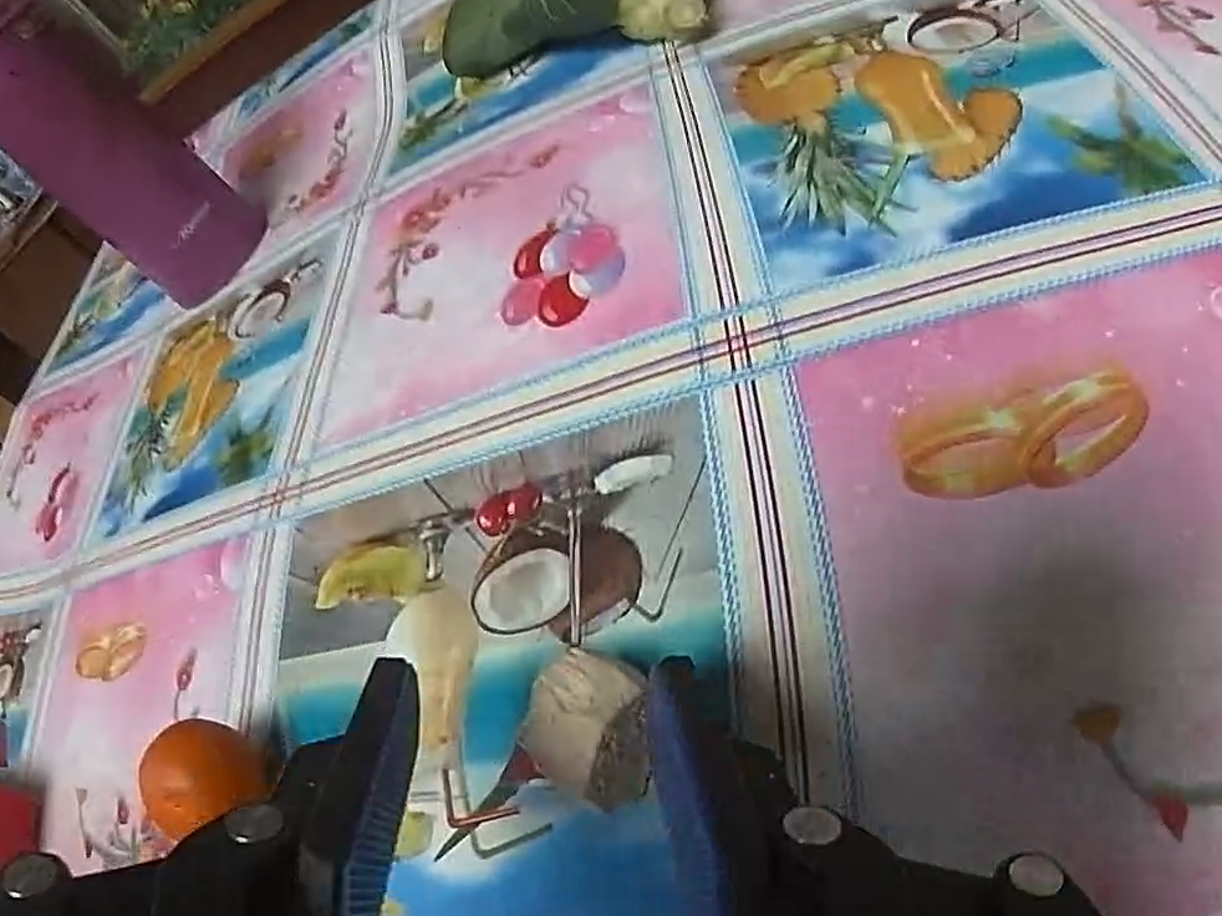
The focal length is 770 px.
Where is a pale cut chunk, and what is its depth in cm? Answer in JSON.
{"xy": [587, 728], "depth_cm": 12.2}
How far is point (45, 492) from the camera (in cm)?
36.1
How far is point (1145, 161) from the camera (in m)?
0.133
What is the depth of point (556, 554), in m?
0.171
